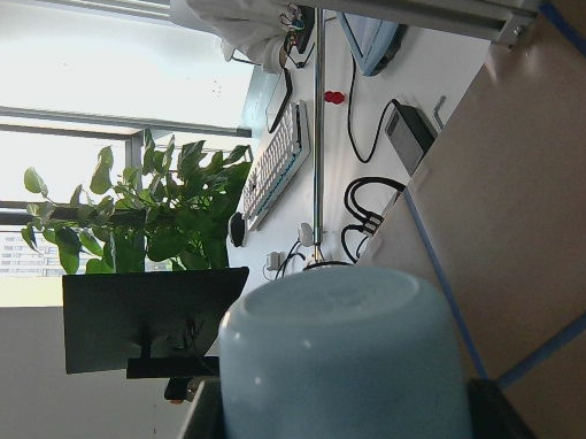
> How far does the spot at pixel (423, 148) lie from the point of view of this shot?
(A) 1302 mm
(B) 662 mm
B
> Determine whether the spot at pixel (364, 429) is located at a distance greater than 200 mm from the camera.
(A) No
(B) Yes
A
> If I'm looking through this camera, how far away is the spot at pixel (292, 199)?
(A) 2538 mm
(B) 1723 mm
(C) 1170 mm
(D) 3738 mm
C
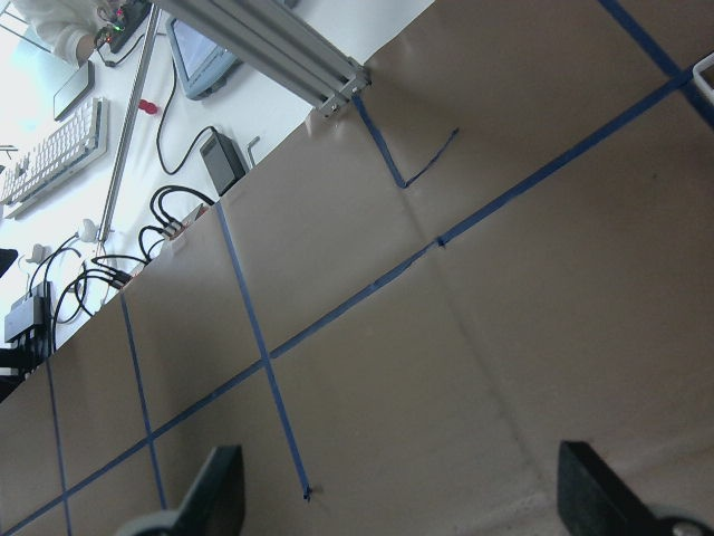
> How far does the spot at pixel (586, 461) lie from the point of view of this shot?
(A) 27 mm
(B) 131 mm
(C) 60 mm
B
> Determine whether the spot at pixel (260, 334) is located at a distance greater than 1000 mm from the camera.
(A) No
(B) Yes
A
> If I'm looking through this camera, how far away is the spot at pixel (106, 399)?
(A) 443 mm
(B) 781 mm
B
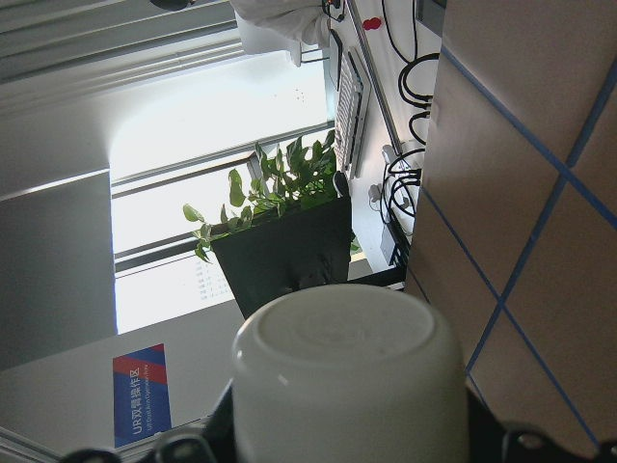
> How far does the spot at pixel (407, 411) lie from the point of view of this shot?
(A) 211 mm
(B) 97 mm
B
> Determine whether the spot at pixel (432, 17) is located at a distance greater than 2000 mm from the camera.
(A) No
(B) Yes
A
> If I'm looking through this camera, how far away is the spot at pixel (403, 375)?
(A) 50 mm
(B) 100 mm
B
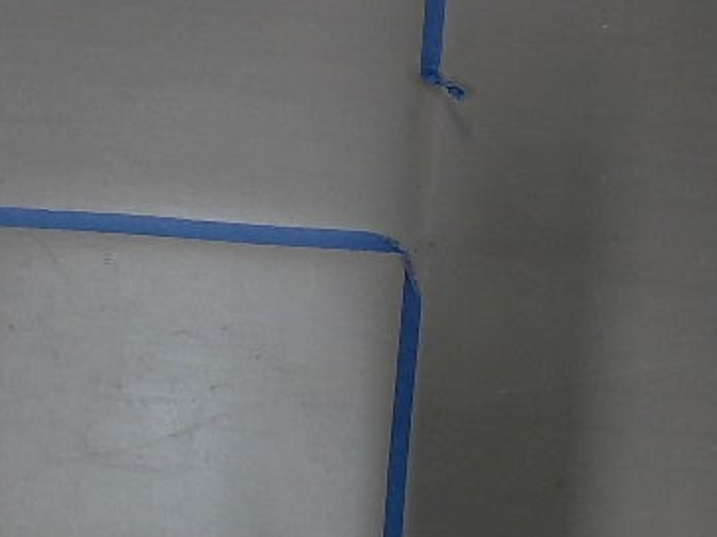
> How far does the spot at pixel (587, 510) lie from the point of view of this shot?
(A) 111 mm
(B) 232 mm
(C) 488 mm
C
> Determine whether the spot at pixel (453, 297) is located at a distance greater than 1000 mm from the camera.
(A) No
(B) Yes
A
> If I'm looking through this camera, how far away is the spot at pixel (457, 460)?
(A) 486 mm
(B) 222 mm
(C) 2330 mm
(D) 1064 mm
A
